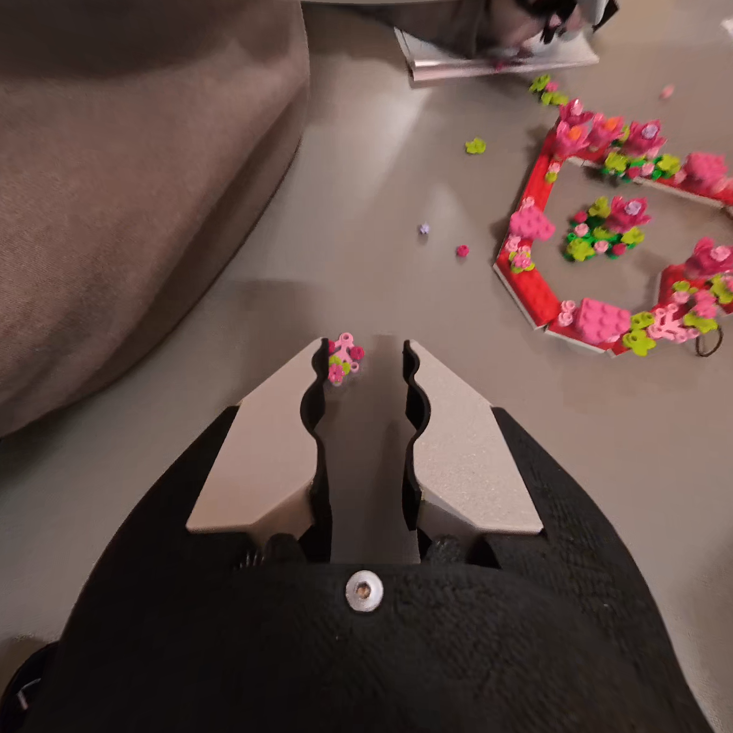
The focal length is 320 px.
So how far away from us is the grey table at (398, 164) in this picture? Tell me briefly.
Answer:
Roughly 23.5 cm from the viewpoint.
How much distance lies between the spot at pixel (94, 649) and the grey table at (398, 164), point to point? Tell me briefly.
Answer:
Around 27.5 cm, point to point.
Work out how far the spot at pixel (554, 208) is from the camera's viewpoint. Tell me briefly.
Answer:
Depth: 22.0 cm.
